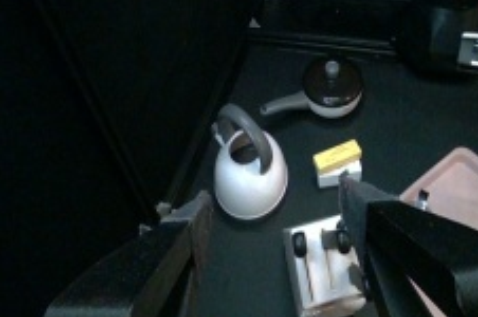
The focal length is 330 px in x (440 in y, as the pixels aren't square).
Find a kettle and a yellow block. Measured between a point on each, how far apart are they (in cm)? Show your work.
Kettle: pixel (250, 172), depth ≈ 49.3 cm
Yellow block: pixel (347, 153), depth ≈ 52.6 cm
Difference across the image ≈ 15.5 cm
Depth difference = 52.6 - 49.3 = 3.3 cm
Straight-line distance = sqrt(difference across the image^2 + depth difference^2) = sqrt(15.5^2 + 3.3^2) = 15.8 cm
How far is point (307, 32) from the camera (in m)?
0.744
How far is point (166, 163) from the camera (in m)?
0.532
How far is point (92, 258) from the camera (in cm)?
40.4
